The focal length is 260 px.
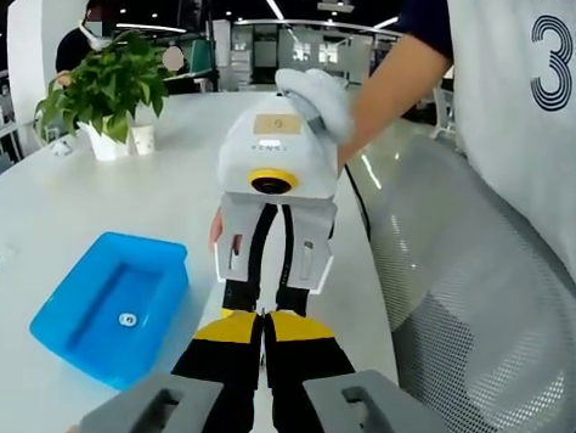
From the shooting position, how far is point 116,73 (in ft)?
1.331

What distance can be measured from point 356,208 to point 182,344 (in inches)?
13.48

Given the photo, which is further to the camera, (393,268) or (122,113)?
(122,113)

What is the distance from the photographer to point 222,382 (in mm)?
59

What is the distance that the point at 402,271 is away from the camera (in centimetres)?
30.6

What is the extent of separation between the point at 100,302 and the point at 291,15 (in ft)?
20.077

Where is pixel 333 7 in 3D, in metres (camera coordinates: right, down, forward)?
(1.114, -4.330, 4.036)

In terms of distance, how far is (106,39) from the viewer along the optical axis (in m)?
0.963

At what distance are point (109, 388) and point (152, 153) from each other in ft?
1.962

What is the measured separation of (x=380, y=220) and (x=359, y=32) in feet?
19.553

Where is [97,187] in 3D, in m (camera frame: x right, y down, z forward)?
(-0.412, -0.056, 0.445)

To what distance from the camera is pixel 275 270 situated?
0.311 m

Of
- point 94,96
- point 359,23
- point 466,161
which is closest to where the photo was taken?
point 466,161

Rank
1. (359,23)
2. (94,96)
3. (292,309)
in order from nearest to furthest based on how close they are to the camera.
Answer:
(292,309) < (94,96) < (359,23)

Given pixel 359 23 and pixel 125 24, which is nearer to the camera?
pixel 125 24

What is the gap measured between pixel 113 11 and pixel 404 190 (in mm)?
1790

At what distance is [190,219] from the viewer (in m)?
0.384

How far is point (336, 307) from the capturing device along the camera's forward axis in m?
0.269

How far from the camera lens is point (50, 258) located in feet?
0.859

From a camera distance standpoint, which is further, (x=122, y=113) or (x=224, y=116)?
(x=224, y=116)

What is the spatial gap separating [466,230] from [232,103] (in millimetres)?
1228

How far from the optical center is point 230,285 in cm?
17.7

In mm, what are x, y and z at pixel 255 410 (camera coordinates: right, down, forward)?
(-21, 163, 168)
